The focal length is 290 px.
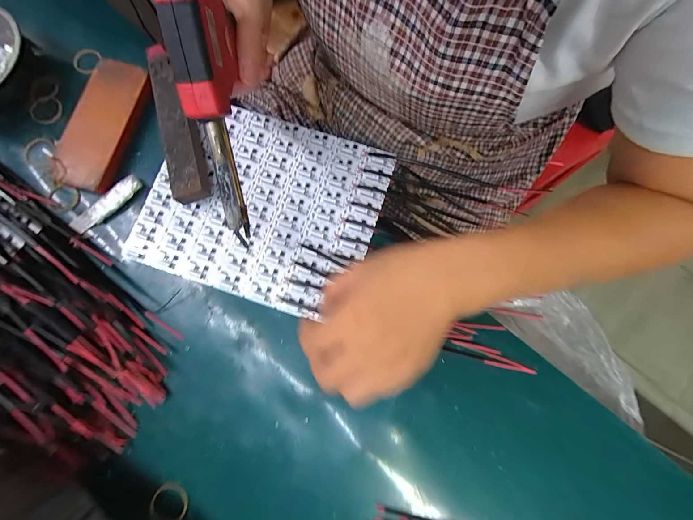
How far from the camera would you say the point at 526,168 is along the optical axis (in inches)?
15.58

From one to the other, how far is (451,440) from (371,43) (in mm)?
358

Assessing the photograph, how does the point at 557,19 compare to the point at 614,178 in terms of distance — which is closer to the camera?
the point at 557,19

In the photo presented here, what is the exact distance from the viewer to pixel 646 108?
7.31 inches

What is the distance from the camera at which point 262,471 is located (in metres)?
0.28

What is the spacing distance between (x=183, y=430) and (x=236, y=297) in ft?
0.44

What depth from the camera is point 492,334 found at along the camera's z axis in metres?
0.30

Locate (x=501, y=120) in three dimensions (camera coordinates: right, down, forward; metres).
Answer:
(0.133, -0.120, 0.253)

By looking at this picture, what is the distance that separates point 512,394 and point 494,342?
0.05 m

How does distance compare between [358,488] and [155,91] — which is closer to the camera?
[358,488]

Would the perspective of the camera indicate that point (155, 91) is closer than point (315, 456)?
No

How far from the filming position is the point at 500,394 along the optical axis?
0.944ft

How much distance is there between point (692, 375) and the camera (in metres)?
0.93

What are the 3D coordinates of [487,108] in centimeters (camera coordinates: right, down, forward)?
(11.5, -12.4, 24.0)

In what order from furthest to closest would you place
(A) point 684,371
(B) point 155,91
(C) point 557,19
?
(A) point 684,371
(B) point 155,91
(C) point 557,19

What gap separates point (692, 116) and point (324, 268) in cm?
27.8

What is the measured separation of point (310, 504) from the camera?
0.27m

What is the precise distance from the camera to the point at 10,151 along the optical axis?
0.33 m

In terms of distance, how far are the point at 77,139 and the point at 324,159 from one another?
26.3 centimetres

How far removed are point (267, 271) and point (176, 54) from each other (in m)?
0.19

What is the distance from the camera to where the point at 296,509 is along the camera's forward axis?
268mm

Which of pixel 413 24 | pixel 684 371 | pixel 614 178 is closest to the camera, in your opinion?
pixel 413 24

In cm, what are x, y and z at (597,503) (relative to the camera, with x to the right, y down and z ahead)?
(22.7, 22.1, 26.6)
